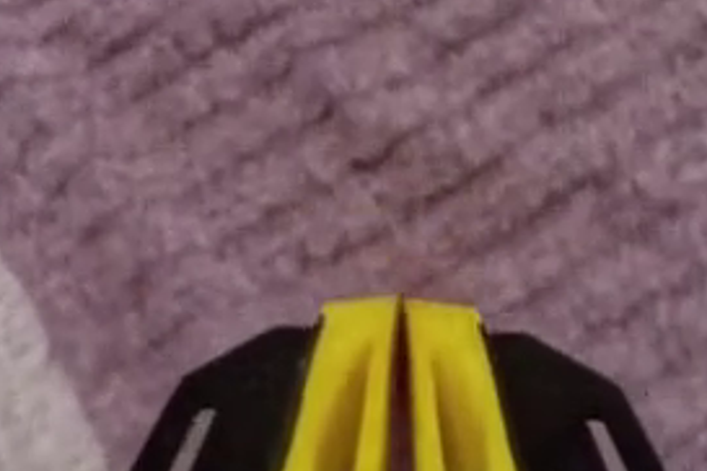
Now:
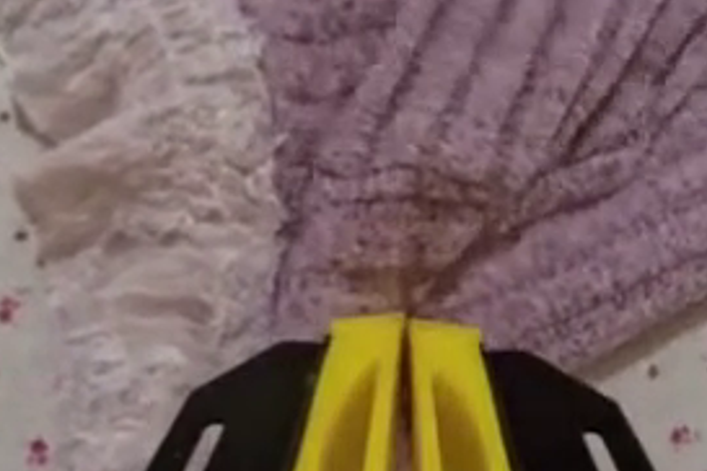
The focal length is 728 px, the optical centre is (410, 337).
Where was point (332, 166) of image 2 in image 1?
out of view
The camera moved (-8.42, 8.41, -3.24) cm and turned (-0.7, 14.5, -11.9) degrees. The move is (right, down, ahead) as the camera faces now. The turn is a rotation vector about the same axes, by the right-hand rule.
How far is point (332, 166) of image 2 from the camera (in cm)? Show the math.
Match in image 1: out of view, so can't triangulate
Depth ≈ 18.6 cm
